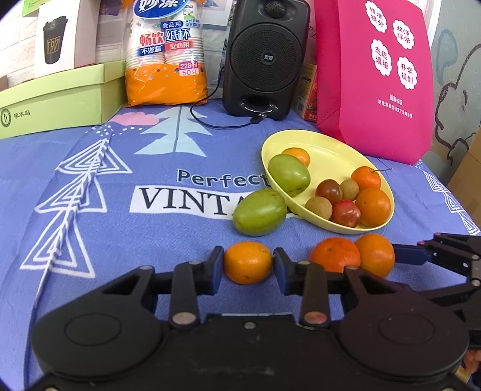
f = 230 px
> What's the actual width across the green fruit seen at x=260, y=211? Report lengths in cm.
Around 4.7cm, I'd say.
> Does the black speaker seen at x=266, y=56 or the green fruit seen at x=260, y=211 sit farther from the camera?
The black speaker is further away.
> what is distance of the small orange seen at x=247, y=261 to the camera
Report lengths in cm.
The small orange seen at x=247, y=261 sits about 13.9cm away.
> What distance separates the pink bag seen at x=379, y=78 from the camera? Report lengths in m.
That's 0.302m.
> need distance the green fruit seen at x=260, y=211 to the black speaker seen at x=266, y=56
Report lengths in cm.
It's about 26.5cm.
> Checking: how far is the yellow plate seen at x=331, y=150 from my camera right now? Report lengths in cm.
Its depth is about 33.0cm.
